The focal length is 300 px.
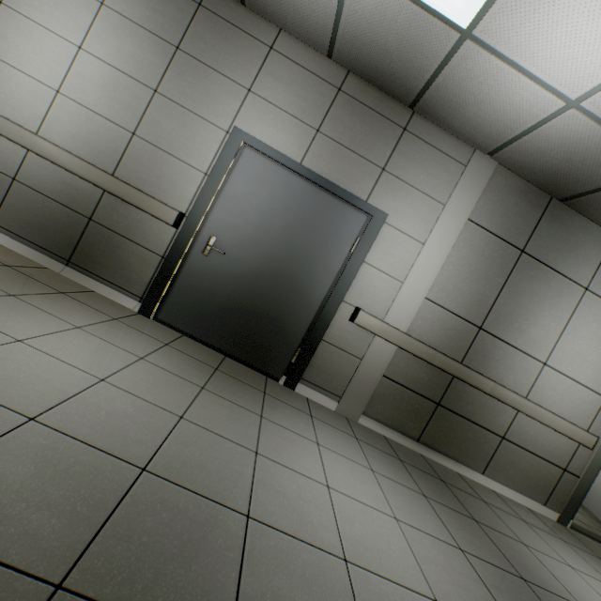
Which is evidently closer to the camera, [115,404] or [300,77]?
[115,404]

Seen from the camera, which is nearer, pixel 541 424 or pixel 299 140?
pixel 299 140

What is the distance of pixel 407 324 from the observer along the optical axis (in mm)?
3371

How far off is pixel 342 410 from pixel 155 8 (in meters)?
4.61

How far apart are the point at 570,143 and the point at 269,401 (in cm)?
353

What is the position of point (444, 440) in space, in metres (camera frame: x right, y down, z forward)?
(1.69, 1.64, 3.52)

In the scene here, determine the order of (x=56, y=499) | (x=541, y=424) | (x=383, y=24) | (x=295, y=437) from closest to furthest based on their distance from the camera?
(x=56, y=499) → (x=295, y=437) → (x=383, y=24) → (x=541, y=424)

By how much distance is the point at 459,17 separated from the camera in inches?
85.7

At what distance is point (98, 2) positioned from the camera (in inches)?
117

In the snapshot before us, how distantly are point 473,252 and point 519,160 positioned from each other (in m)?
1.01

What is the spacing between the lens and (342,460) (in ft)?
7.59

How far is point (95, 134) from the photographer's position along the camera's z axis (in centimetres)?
305

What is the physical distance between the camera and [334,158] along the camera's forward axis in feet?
10.6

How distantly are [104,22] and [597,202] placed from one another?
5360mm

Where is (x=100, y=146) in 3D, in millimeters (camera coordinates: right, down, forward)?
(-2042, -1564, 3061)

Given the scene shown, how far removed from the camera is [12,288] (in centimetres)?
225

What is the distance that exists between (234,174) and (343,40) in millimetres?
1613

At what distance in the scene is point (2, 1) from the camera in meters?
2.92

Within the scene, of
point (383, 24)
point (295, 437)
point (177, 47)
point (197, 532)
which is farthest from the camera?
point (177, 47)

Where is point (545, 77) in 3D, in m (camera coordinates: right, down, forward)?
(1.85, -1.68, 2.27)

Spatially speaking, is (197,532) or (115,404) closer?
(197,532)

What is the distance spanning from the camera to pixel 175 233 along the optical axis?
316 cm

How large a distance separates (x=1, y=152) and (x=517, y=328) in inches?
229
